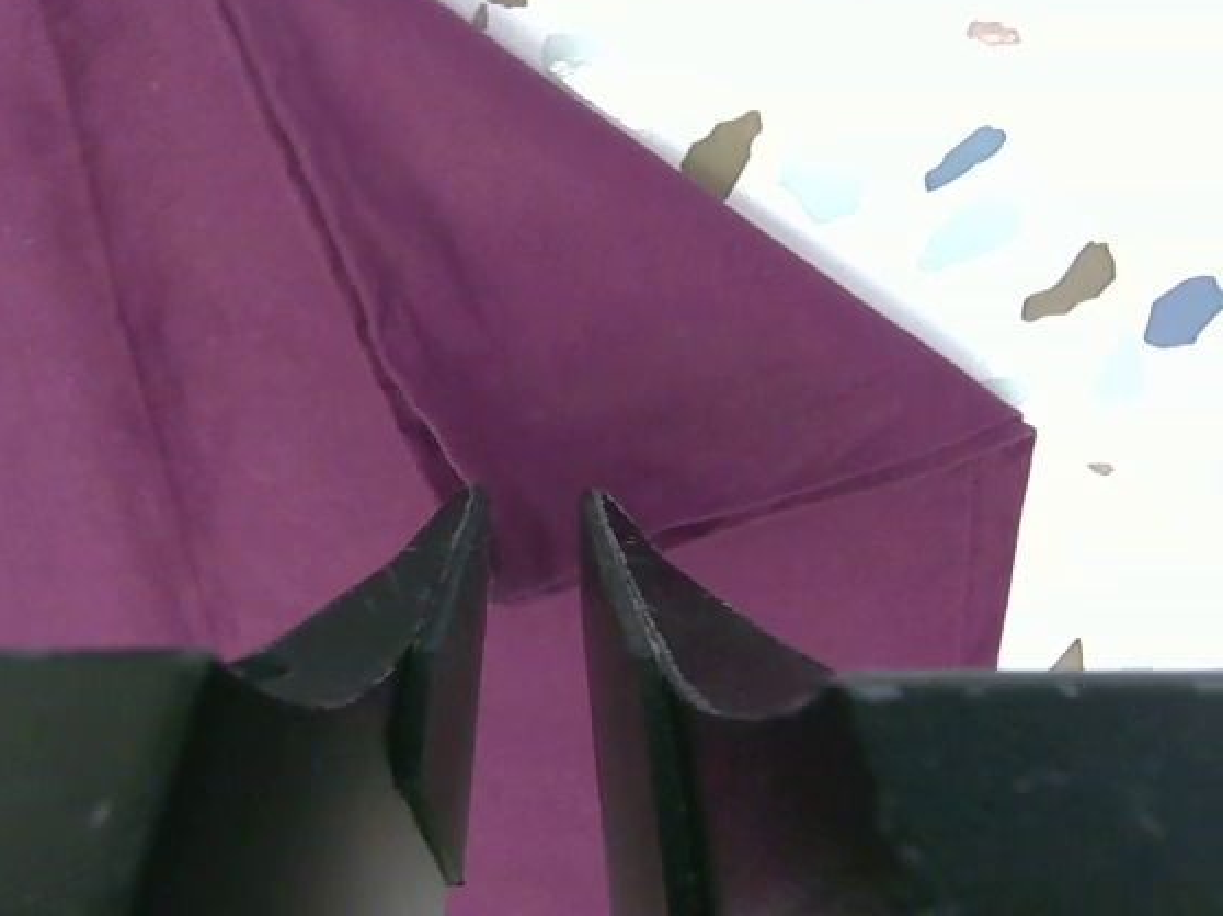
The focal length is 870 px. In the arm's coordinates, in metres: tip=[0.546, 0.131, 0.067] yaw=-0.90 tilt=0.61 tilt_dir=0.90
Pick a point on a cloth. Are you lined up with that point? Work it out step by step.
Cloth: pixel (222, 259)
Spot straight below the gripper: (560, 439)
Gap right in the image ~ -0.075 m
Gap up in the image ~ 0.037 m
Image right, in the arm's axes = (cos(yaw), sin(yaw)) = (cos(-0.90), sin(-0.90)) = (0.622, -0.783)
Image up, in the arm's axes = (-sin(yaw), cos(yaw)) = (0.783, 0.622)
Move = gap right * image right + gap up * image up = -0.075 * (0.622, -0.783) + 0.037 * (0.783, 0.622) = (-0.018, 0.082) m
New position = tip + move = (0.546, 0.131) + (-0.018, 0.082) = (0.528, 0.213) m
Length of the move = sqrt((-0.018)**2 + 0.082**2) = 0.084 m
Lined up (within 0.02 m)? 0.084 >= 0.02, so no
